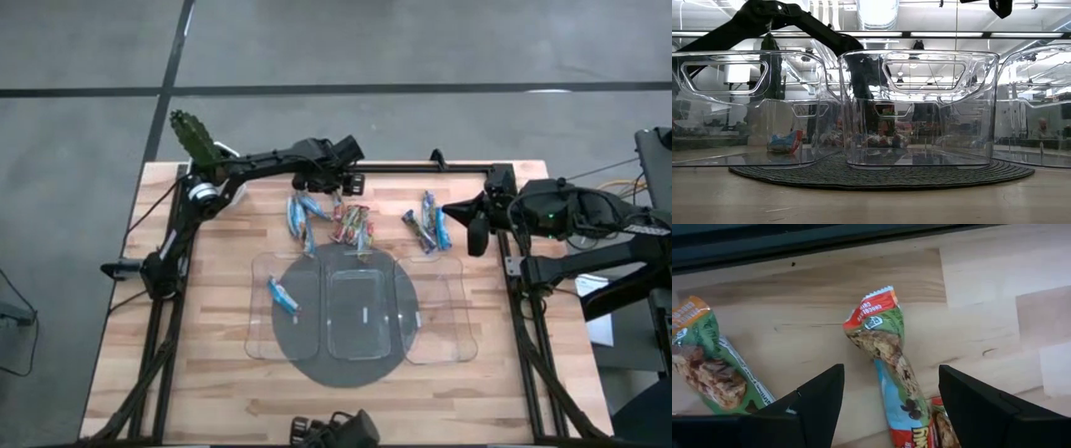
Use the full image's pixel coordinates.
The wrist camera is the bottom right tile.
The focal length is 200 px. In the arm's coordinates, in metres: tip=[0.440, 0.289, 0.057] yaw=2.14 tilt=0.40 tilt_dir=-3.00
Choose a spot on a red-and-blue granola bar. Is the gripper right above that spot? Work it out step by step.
Red-and-blue granola bar: at (890, 380)
Going straight down, the gripper lands at: (890, 372)
Error right in the image ≈ 0.002 m
Error up in the image ≈ -0.006 m
Image right, in the arm's axes = (cos(yaw), sin(yaw)) = (cos(2.14), sin(2.14)) = (-0.539, 0.842)
Image up, in the arm's axes = (-sin(yaw), cos(yaw)) = (-0.842, -0.539)
Move = error right · image right + error up · image up = 0.002 · (-0.539, 0.842) + (-0.006) · (-0.842, -0.539) = (0.004, 0.005) m
Goal = tip + move = (0.440, 0.289) + (0.004, 0.005) = (0.444, 0.294) m
Length of the move = √(0.004² + 0.005²) = 0.006 m
Lined up (within 0.02 m)? 0.006 < 0.02, so yes
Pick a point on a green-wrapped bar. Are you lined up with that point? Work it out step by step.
Green-wrapped bar: at (709, 364)
Going straight down, the gripper lands at: (890, 372)
Error right in the image ≈ -0.097 m
Error up in the image ≈ 0.005 m
Image right, in the arm's axes = (cos(yaw), sin(yaw)) = (cos(2.14), sin(2.14)) = (-0.539, 0.842)
Image up, in the arm's axes = (-sin(yaw), cos(yaw)) = (-0.842, -0.539)
Move = error right · image right + error up · image up = -0.097 · (-0.539, 0.842) + 0.005 · (-0.842, -0.539) = (0.048, -0.084) m
Goal = tip + move = (0.440, 0.289) + (0.048, -0.084) = (0.488, 0.205) m
Length of the move = √(0.048² + (-0.084)²) = 0.097 m
Lined up (within 0.02 m)? 0.097 ≥ 0.02, so no
